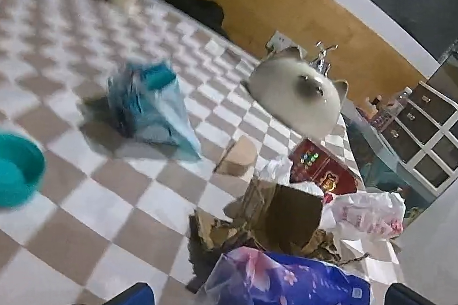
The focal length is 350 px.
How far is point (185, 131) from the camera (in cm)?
28.8
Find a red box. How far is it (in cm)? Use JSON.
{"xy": [321, 172], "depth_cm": 40.5}
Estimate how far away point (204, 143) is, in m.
0.357
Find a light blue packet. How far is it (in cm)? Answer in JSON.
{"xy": [151, 106], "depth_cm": 24.5}
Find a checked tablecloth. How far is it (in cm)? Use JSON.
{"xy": [35, 247], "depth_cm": 15.1}
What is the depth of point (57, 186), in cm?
19.0
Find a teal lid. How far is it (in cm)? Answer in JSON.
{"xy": [3, 172], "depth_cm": 16.2}
